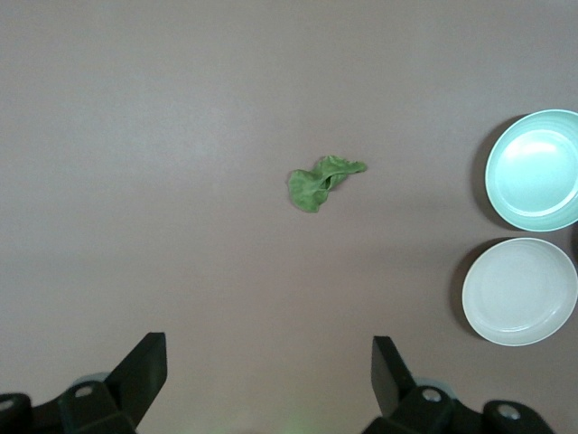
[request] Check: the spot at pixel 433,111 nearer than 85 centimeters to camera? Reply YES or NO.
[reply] YES
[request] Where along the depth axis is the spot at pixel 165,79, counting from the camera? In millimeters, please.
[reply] 584 millimeters
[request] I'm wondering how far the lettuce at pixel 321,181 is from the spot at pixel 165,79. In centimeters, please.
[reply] 31.3 centimeters
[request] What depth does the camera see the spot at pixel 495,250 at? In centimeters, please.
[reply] 60.7 centimeters
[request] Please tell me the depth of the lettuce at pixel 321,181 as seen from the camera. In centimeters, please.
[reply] 58.8 centimeters
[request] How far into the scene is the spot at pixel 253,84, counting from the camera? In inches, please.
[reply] 22.9 inches
